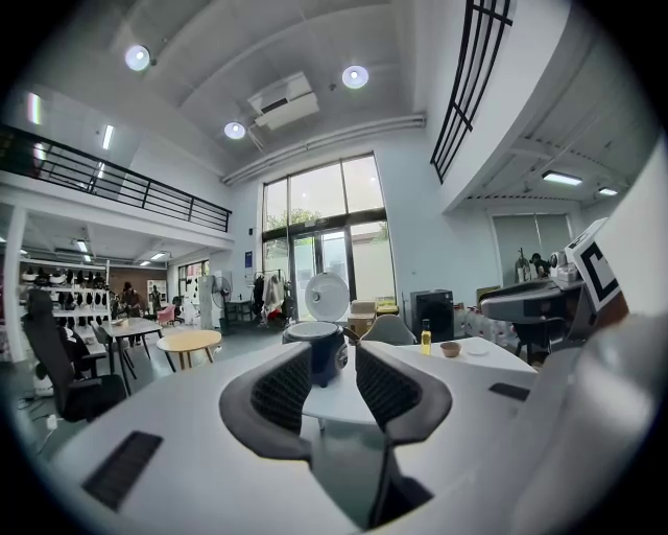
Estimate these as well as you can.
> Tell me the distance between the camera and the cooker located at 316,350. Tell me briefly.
Approximately 0.63 m.
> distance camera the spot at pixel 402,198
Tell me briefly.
Approximately 3.77 m.
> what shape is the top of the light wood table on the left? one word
Round
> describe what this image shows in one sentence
A wide-angle view from a gripper with dark textured fingers over a white table with a dark pot-like appliance, a bottle and a bowl, in a tall room with big windows and upper-level railings.
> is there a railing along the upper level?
Yes, a black one
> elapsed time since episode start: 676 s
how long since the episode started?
676 s
